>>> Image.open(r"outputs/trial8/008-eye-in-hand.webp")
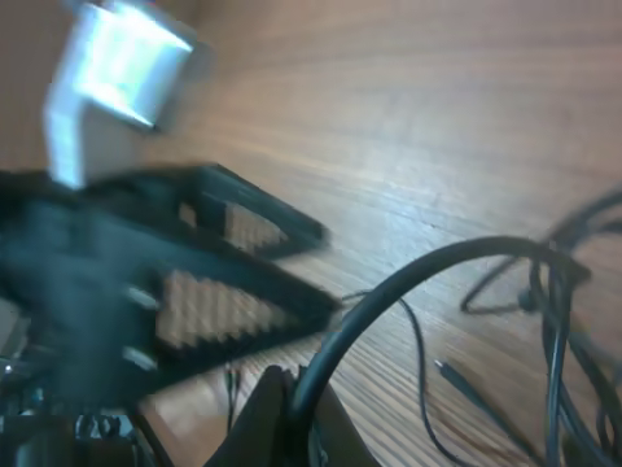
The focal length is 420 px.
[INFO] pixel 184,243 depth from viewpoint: 12 cm.
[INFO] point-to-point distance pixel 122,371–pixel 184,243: 5 cm.
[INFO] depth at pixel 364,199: 40 cm.
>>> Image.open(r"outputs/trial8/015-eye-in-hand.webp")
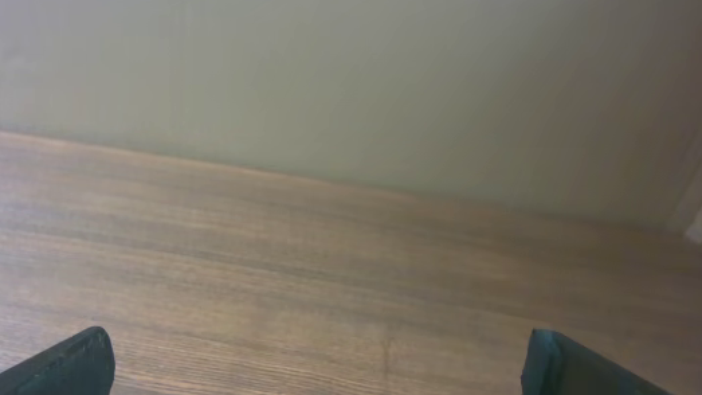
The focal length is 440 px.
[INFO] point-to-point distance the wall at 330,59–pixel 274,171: 18 cm.
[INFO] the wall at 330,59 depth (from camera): 57 cm.
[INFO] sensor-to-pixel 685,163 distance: 63 cm.
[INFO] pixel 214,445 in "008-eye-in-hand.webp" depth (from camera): 42 cm.
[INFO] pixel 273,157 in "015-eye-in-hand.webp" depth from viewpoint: 63 cm.
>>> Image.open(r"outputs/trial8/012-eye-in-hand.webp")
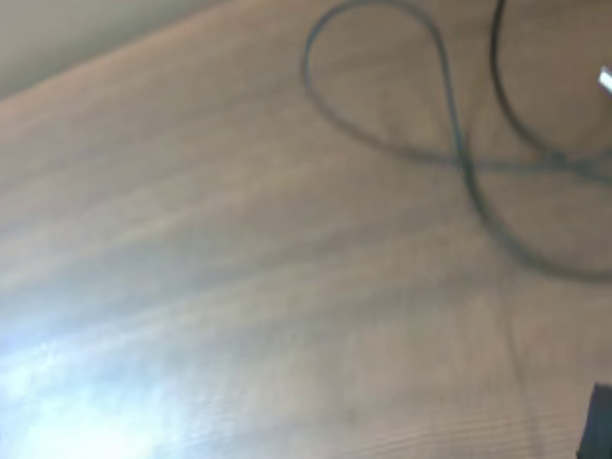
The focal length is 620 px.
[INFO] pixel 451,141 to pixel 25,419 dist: 35 cm.
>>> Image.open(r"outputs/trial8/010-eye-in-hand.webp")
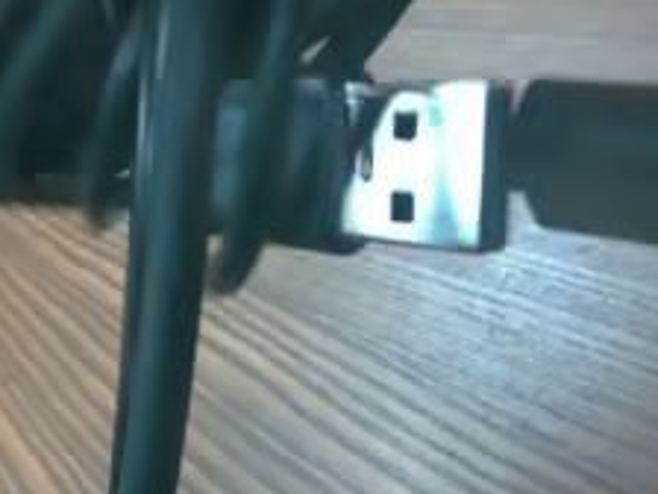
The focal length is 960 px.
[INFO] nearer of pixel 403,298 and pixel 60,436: Pixel 403,298.
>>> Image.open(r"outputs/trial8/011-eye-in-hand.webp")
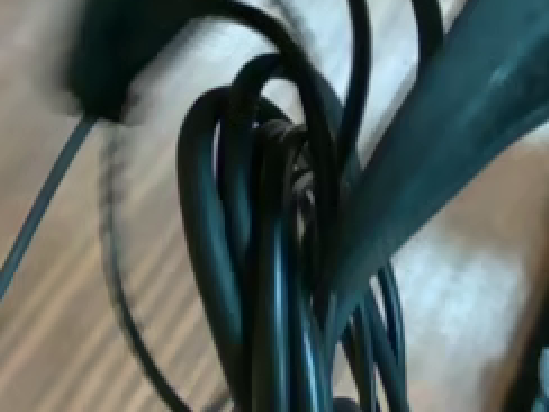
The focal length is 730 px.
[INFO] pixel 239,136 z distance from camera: 9 cm.
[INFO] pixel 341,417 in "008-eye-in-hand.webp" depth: 7 cm.
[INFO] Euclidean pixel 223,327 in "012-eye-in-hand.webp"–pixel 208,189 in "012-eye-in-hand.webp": 10 cm.
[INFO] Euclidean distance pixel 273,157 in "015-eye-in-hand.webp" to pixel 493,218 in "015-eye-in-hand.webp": 32 cm.
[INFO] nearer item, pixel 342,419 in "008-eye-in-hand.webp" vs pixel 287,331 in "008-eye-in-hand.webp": Pixel 342,419 in "008-eye-in-hand.webp".
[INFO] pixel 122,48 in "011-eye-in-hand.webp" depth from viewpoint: 10 cm.
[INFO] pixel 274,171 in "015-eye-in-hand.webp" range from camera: 63 cm.
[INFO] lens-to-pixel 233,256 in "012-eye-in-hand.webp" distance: 42 cm.
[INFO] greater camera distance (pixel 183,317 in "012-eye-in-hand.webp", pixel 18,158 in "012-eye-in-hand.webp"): Pixel 18,158 in "012-eye-in-hand.webp".
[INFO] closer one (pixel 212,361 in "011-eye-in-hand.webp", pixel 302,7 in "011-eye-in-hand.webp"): Pixel 212,361 in "011-eye-in-hand.webp".
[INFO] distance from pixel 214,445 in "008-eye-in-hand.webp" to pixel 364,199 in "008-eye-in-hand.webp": 29 cm.
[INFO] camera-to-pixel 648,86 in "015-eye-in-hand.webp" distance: 59 cm.
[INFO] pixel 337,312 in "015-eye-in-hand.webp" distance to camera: 38 cm.
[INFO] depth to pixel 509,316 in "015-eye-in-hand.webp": 42 cm.
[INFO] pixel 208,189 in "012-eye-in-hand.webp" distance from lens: 45 cm.
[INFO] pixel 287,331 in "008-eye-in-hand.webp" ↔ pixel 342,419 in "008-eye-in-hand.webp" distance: 7 cm.
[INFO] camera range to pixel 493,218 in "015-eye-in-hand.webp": 61 cm.
